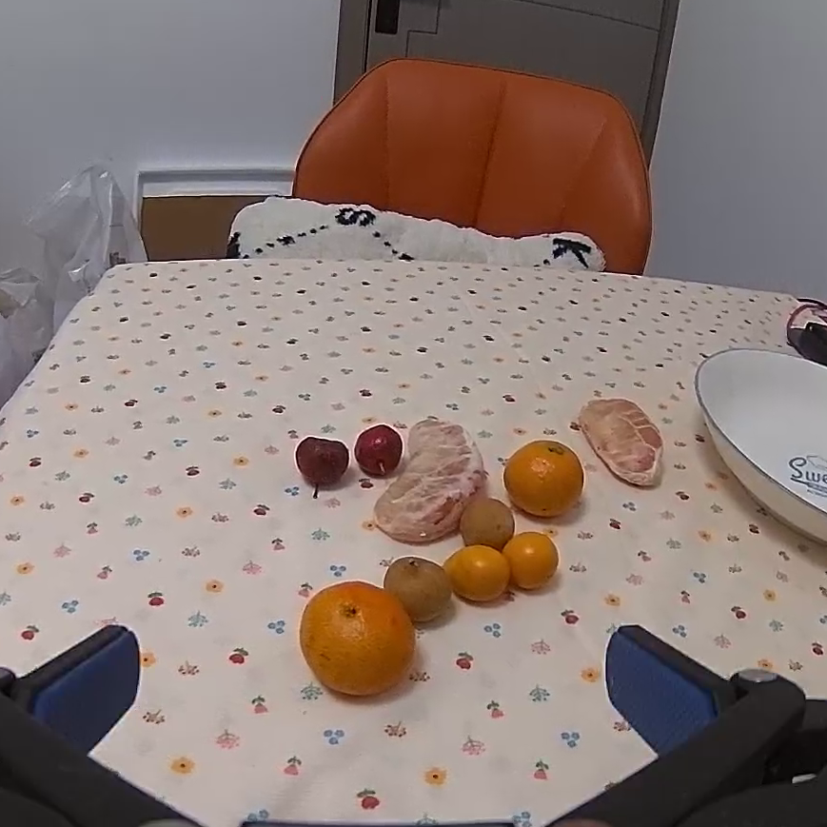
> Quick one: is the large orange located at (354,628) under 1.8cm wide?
No
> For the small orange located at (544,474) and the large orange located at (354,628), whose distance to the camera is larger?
small orange
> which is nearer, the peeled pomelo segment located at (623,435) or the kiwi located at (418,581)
kiwi
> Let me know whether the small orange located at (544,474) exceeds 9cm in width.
No
